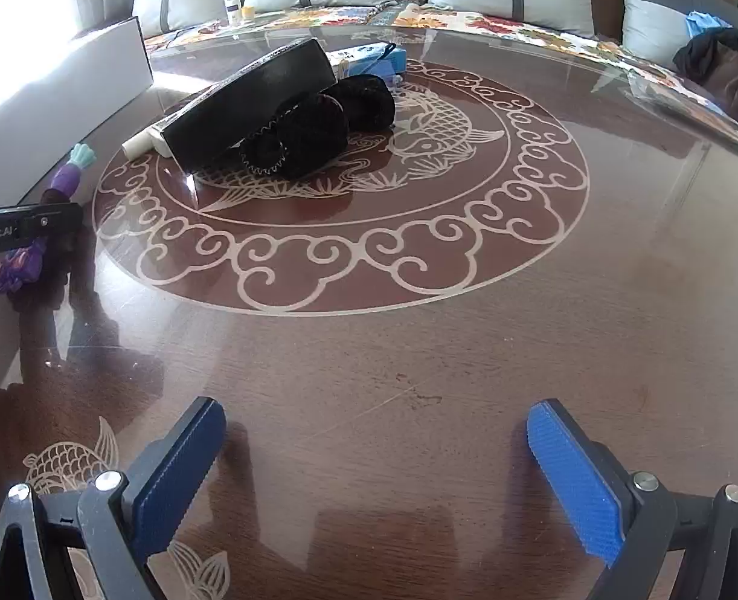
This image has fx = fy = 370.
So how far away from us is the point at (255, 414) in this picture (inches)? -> Roughly 4.6 inches.
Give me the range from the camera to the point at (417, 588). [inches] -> Roughly 3.2 inches.
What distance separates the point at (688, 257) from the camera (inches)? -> Roughly 6.0 inches.
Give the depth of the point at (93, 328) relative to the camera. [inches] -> Roughly 5.4 inches.
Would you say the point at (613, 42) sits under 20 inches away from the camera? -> No.
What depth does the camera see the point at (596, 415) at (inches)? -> Roughly 4.3 inches.
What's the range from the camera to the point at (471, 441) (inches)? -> Roughly 4.3 inches.
